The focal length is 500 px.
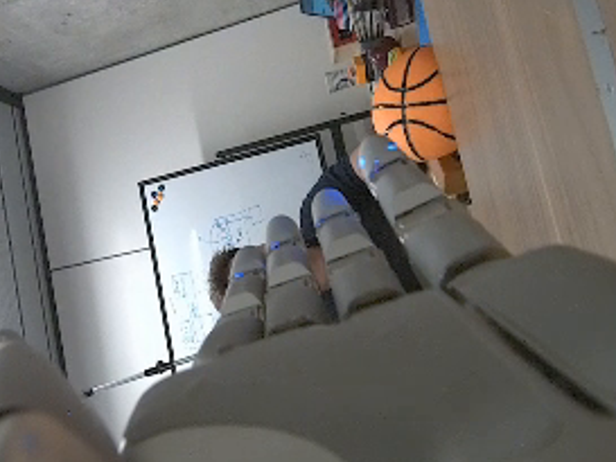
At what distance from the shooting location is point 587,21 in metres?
0.285

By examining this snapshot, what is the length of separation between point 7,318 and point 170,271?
2.448ft

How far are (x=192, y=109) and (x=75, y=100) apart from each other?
63.3cm

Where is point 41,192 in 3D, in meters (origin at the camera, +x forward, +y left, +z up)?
(2.352, 1.379, 0.180)

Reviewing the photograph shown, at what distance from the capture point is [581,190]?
33.3 centimetres

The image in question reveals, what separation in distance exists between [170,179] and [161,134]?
37.5 cm

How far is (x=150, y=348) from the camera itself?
2326 millimetres

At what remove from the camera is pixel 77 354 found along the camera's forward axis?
7.646 feet

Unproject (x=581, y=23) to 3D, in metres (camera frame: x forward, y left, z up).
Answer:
(0.290, -0.132, 0.097)

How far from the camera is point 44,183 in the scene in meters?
2.353

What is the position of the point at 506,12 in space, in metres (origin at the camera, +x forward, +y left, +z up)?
(0.367, -0.125, 0.134)

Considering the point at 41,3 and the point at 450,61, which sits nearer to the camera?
the point at 450,61

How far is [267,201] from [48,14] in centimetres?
111.1

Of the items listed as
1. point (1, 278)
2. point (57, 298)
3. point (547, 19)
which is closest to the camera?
point (547, 19)

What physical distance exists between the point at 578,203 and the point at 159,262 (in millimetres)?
1939

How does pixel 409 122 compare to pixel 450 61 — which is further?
pixel 409 122

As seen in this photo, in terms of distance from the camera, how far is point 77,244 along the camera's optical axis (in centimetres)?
235.0

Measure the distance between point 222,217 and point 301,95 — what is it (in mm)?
691

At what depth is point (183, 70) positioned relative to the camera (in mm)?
2366

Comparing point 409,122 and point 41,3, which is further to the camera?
point 41,3

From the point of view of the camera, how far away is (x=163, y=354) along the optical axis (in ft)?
7.624

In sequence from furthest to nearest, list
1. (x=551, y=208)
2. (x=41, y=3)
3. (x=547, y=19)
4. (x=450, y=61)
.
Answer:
(x=41, y=3)
(x=450, y=61)
(x=551, y=208)
(x=547, y=19)

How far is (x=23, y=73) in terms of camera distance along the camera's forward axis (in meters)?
2.130
